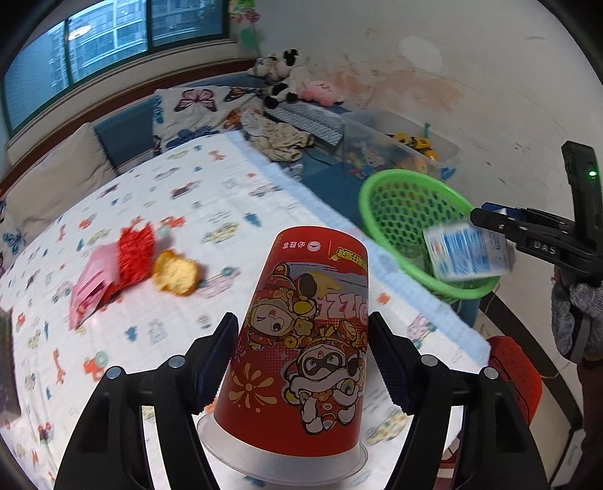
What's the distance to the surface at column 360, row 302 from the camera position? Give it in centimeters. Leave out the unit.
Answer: 10.5
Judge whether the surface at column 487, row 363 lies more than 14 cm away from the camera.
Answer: Yes
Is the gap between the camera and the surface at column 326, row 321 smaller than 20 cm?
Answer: Yes
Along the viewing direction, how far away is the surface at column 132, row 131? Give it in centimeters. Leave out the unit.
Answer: 77.0
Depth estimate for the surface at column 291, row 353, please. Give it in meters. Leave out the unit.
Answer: 0.084
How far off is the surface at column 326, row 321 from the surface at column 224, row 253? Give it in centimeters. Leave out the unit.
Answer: 20.1
